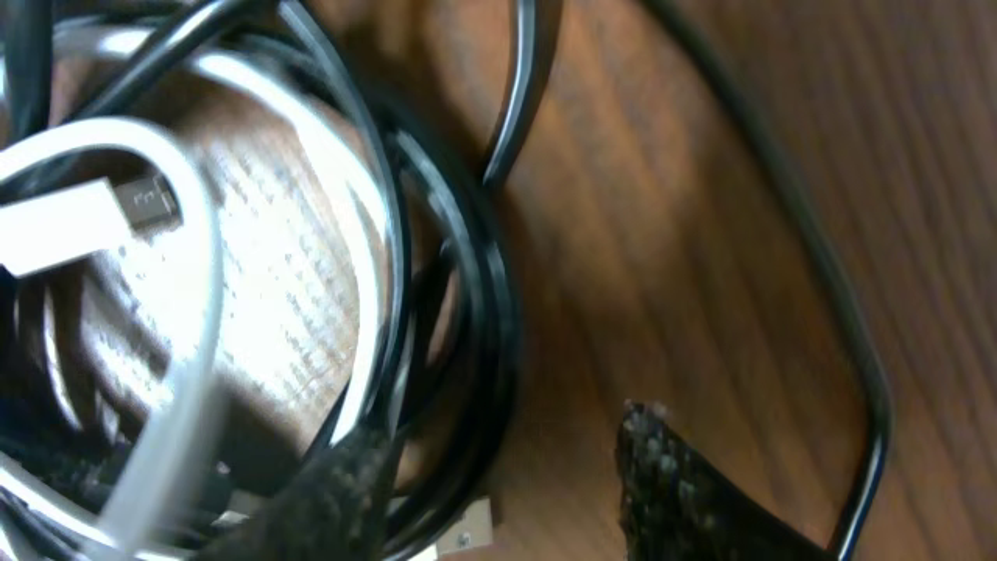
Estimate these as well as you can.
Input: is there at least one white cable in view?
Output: yes, on the left
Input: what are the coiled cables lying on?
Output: a brown wooden surface
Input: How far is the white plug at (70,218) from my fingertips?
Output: 3.4 inches
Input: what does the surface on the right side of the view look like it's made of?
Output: wood, with visible grain
